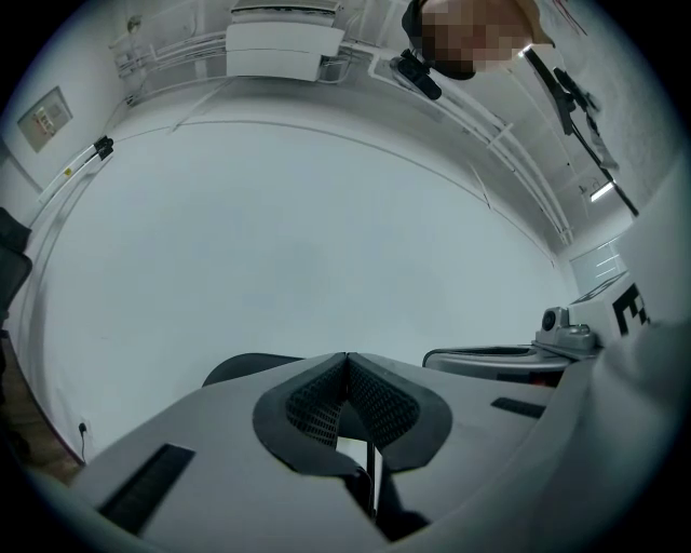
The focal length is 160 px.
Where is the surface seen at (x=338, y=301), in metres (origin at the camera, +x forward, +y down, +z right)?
(0.509, 0.087, -0.021)

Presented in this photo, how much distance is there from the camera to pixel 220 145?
2.007 ft

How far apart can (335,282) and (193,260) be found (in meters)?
0.484

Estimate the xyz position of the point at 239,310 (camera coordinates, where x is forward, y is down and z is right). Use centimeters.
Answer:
(42.2, 10.6, -31.0)

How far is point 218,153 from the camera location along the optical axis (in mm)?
589

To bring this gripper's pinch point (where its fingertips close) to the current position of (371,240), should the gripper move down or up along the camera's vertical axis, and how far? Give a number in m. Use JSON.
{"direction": "up", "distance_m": 0.187}

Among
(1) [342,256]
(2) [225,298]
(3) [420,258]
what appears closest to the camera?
(2) [225,298]

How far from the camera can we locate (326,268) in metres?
0.537

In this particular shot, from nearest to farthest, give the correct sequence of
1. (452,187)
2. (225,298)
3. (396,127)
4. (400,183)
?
(225,298) < (400,183) < (452,187) < (396,127)

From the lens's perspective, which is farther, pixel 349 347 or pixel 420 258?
pixel 420 258

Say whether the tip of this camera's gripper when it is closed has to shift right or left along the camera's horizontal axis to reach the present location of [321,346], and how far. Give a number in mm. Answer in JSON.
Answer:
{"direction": "left", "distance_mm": 78}

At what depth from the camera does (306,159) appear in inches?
27.65

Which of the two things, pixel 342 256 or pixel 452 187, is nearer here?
pixel 342 256

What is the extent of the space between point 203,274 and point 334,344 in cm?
46.6

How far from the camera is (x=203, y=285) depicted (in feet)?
1.351

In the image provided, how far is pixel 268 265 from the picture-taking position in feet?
1.606

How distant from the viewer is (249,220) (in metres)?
0.522

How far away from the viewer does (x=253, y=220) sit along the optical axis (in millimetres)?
526

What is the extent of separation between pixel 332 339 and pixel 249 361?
236mm

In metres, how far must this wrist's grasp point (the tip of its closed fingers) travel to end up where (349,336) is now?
0.395

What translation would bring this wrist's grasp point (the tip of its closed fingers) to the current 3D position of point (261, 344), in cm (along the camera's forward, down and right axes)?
(30.0, 14.3, -24.3)

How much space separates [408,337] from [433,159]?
1.437 meters

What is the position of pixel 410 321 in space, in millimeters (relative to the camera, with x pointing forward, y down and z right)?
(551, 169, 236)

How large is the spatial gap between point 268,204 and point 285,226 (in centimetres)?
12.5

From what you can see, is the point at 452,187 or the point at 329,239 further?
the point at 452,187

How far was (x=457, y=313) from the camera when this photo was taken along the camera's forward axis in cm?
62.2

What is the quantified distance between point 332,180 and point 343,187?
6.4cm
